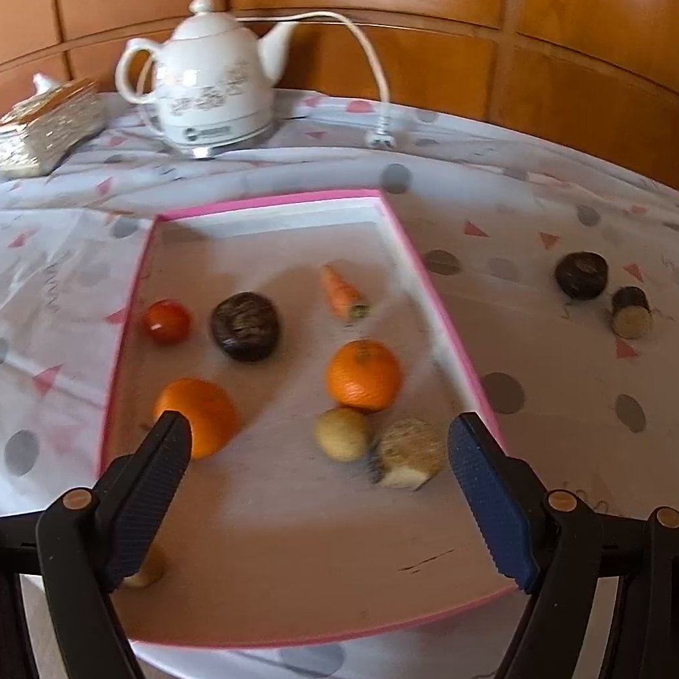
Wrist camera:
Perspective aside, which is smaller, the dark fruit located at 246,329 or the tomato located at 164,320?
=> the tomato
To be at the white kettle, must the tomato located at 164,320 go farther from the camera or closer to it?
=> farther
Which direction, right or left, gets the tissue box located at 32,138 over to the dark fruit located at 246,329?
=> right
Judging by the photo, is the tissue box located at 32,138 more to the left or more to the right than the tomato located at 164,320?
=> left
